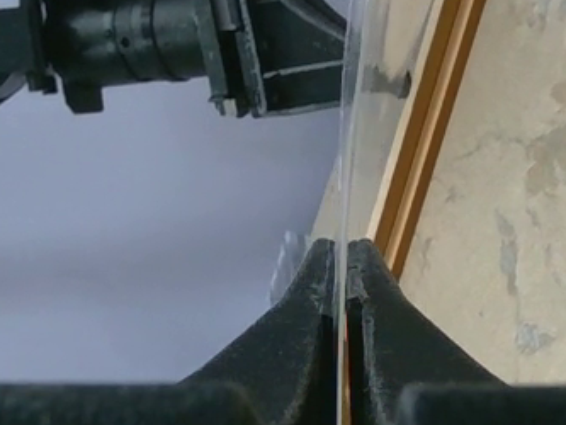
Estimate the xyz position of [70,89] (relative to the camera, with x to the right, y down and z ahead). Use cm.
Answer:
(-12.3, -7.2, 44.0)

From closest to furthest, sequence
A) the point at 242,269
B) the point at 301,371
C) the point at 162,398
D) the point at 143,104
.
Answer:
the point at 162,398 → the point at 301,371 → the point at 143,104 → the point at 242,269

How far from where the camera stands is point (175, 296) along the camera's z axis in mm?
766

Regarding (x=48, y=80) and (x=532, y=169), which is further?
(x=48, y=80)

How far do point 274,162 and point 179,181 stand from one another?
0.289 feet

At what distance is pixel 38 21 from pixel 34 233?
1.081ft

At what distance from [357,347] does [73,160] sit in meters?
0.605

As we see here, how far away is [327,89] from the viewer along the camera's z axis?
1.317 ft

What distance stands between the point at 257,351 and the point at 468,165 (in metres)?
0.284

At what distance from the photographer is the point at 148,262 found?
2.421ft

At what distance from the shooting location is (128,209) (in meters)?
0.698

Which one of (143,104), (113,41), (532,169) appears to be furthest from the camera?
(143,104)

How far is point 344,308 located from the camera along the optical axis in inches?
4.17

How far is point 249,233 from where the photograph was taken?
725mm

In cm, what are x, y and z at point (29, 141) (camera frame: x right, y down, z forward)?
(-21.4, -6.1, 64.8)

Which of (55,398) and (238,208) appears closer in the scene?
(55,398)

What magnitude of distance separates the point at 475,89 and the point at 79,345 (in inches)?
22.38

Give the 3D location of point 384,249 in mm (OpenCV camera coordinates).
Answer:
(59, 21, 425)

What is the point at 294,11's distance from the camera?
1.278 ft

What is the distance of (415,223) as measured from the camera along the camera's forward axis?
16.11 inches

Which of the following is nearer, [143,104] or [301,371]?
[301,371]

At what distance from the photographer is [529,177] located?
0.295 meters
